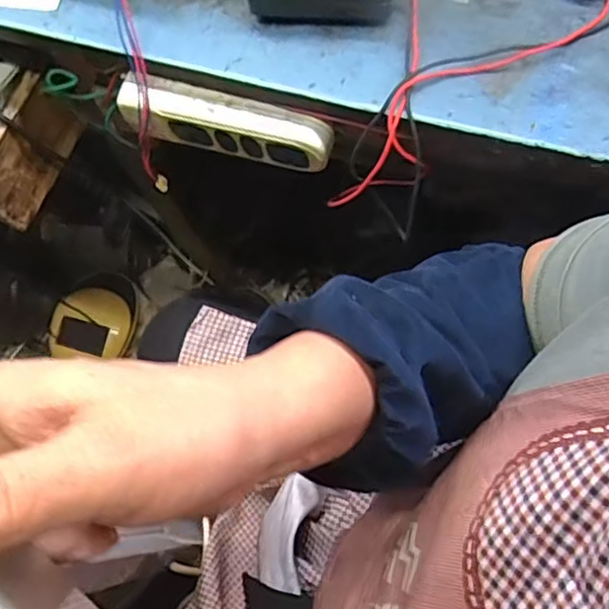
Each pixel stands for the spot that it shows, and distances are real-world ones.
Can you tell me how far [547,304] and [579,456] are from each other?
10.7 centimetres

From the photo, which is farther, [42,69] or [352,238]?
[352,238]

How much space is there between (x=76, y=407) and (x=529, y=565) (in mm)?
184

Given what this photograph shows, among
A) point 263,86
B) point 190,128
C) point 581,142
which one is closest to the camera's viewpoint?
point 581,142

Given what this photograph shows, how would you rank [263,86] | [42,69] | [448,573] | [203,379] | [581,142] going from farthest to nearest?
[42,69] > [263,86] > [581,142] > [448,573] > [203,379]

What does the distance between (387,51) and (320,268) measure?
72.1 centimetres

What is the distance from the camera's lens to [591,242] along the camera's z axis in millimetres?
330

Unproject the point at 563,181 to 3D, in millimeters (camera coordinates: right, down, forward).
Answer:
(198, -94, 473)

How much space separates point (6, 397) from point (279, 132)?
319 mm

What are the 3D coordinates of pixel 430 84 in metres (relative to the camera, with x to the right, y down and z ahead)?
(0.090, -0.157, 0.442)

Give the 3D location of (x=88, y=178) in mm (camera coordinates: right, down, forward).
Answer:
(-383, -226, 1145)

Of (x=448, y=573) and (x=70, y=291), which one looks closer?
(x=448, y=573)

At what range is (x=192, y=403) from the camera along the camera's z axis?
0.748 feet

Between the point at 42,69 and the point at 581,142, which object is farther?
the point at 42,69

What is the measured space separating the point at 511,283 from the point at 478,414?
7.8 centimetres

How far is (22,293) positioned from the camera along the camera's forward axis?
1208 mm

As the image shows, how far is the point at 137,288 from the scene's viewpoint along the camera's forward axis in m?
1.152

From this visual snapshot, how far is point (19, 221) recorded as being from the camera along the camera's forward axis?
636mm

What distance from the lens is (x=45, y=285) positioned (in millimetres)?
1148

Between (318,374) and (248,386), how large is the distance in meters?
0.035

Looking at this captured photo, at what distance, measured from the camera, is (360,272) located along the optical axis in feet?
3.945

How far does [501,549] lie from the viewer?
26.7cm

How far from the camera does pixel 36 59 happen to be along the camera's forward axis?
0.587 m
